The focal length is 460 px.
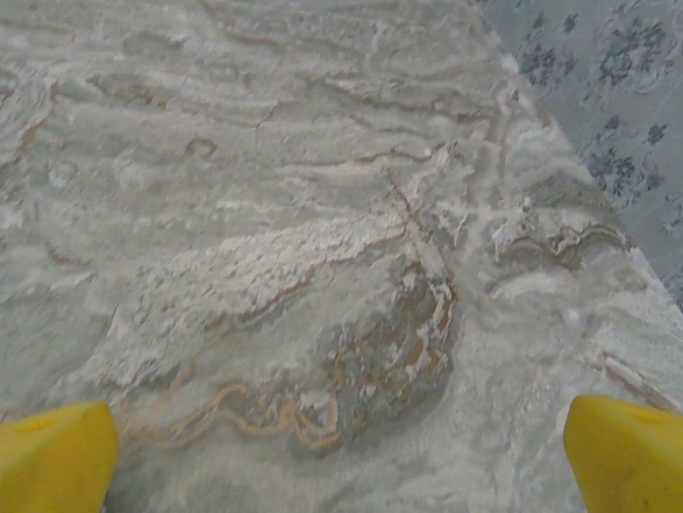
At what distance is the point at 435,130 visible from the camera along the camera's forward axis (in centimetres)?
27.1

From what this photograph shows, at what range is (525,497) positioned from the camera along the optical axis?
0.588ft

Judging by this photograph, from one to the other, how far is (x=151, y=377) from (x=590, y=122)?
353mm

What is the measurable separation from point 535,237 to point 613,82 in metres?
0.17

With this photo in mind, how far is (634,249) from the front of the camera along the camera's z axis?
0.26 m

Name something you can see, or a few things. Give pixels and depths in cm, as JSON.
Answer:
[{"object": "patterned wall", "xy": [614, 76], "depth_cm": 32.7}]

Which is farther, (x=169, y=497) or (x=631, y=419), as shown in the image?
(x=169, y=497)

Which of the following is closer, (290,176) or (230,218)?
(230,218)

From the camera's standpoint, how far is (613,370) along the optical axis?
21.9 centimetres

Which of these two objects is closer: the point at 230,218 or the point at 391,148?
the point at 230,218

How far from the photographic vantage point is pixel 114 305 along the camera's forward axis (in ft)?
0.58

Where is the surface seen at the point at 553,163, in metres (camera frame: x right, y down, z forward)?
(0.132, -0.058, 0.283)

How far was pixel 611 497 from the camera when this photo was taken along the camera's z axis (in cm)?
8.2

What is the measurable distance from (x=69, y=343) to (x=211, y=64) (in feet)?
0.55

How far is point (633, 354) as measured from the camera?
226 millimetres

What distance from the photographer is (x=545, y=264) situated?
0.24 meters

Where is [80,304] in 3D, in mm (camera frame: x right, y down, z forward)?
(-100, 18, 173)

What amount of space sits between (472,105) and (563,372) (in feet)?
0.57
